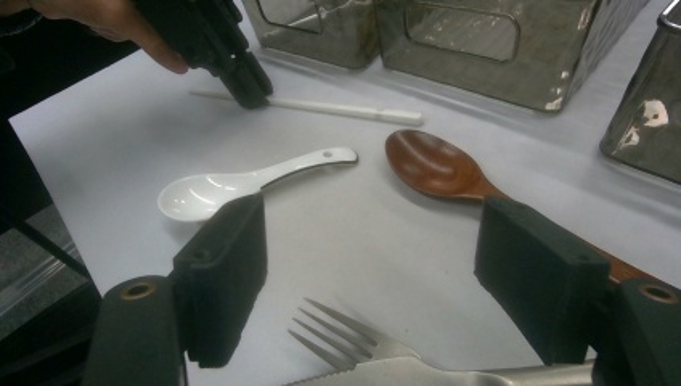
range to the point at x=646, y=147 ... 7.0in
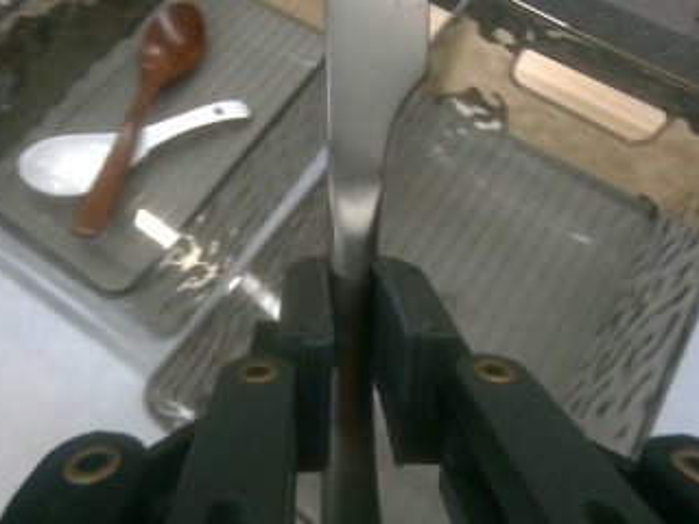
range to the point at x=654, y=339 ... 8.3in
